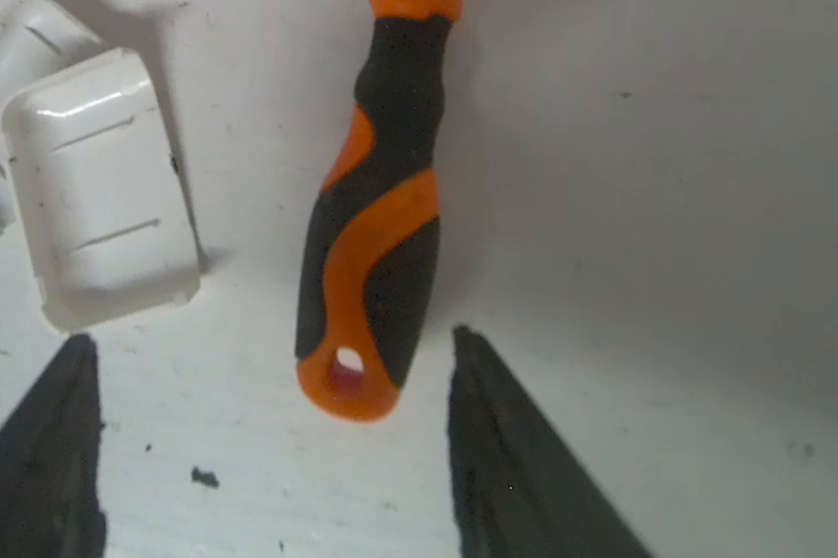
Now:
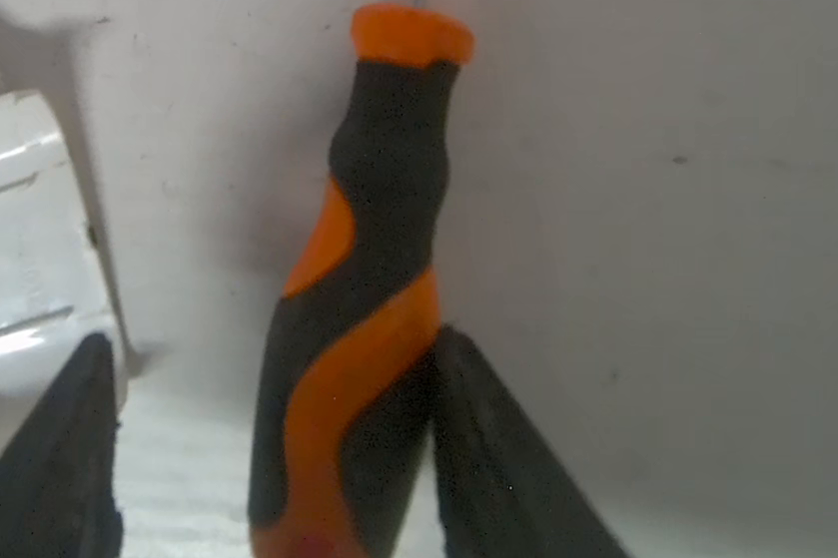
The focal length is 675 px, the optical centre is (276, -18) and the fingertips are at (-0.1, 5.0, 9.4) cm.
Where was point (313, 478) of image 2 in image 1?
[345, 312]
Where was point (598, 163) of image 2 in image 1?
[564, 98]
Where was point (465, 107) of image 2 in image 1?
[457, 56]
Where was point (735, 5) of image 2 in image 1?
out of view
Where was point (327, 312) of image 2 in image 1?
[354, 193]
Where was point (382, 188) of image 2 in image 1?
[394, 107]
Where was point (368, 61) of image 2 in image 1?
[383, 18]
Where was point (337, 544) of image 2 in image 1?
[363, 361]
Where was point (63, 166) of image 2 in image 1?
[153, 111]
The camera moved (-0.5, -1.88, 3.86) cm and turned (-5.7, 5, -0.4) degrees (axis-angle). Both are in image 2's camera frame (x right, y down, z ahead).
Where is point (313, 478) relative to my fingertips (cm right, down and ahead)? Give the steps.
In image 1: (345, 312)
Lens distortion: small
With the camera's turn undone = (345, 312) rotated by (5.7, -5, 0.4) degrees = (282, 231)
Parallax in y = 231 - 478 = -247 px
Pixels from centre = 231 - (-18) = 249 px
Depth = (focal length * move down - pixels from centre * move ahead) / parallax = (675 * (-1.88) - 249 * 3.86) / (-247) = (-1269 - 961.14) / (-247) = -2230.14 / (-247) = 9.0 cm
Right of the camera ~ 0.5 cm
Down from the camera ~ 6.2 cm
From the fingertips = (right, down, depth) - fingertips = (0.5, 6.2, 9.0) - (-0.1, 5.0, 9.4) = (0.6, 1.2, -0.4) cm
Between the fingers? yes
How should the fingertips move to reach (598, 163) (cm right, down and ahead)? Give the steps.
In image 1: (564, 98)
Lens distortion: small
With the camera's turn undone = (564, 98) rotated by (5.7, -5, 0.4) degrees = (493, 29)
Parallax in y = 29 - 163 = -134 px
Pixels from centre = 29 - (-18) = 47 px
Depth = (focal length * move down - pixels from centre * move ahead) / parallax = (675 * (-1.88) - 47 * 3.86) / (-134) = (-1269 - 181.42) / (-134) = -1450.42 / (-134) = 10.8 cm
Right of the camera ~ 5.2 cm
Down from the camera ~ 2.7 cm
From the fingertips = (right, down, depth) - fingertips = (5.2, 2.7, 10.8) - (-0.1, 5.0, 9.4) = (5.3, -2.3, 1.4) cm
Between the fingers? no
